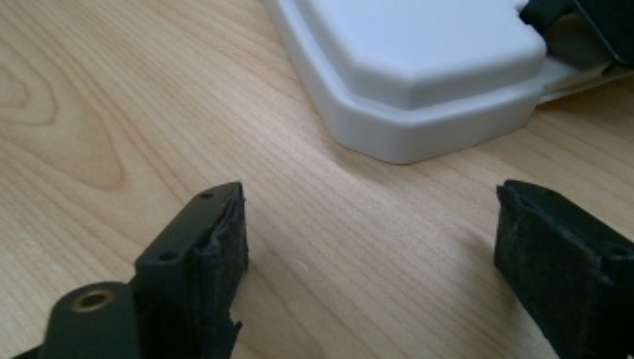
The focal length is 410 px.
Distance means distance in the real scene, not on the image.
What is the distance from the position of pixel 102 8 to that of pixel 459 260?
160 mm

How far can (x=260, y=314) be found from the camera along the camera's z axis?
10.1 centimetres

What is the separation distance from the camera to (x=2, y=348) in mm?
100

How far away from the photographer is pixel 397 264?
106 mm

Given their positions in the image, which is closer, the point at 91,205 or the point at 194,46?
the point at 91,205

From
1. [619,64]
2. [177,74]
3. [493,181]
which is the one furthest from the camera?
[177,74]

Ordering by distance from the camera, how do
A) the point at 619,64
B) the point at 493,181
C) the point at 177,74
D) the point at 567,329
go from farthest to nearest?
the point at 177,74 → the point at 493,181 → the point at 619,64 → the point at 567,329

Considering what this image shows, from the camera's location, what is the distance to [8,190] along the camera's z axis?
0.122m

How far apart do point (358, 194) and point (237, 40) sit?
7.7 cm

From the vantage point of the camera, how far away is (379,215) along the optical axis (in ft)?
0.371

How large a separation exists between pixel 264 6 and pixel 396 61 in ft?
0.261

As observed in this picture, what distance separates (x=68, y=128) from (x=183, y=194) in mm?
47

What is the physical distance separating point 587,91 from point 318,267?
0.356 feet

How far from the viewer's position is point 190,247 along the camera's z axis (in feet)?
0.219

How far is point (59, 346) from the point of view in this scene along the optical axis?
0.054 metres

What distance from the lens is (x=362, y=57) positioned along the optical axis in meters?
0.105

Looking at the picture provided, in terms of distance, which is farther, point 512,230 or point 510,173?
point 510,173

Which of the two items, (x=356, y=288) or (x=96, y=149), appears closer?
(x=356, y=288)

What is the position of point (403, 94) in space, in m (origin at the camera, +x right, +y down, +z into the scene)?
(0.022, -0.022, 0.104)

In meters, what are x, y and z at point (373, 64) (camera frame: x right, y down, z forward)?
(0.015, -0.029, 0.104)

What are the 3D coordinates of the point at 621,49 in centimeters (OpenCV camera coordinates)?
(7.5, -3.2, 9.6)

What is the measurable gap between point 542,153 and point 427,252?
1.99 inches

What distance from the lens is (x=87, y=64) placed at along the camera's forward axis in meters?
0.147
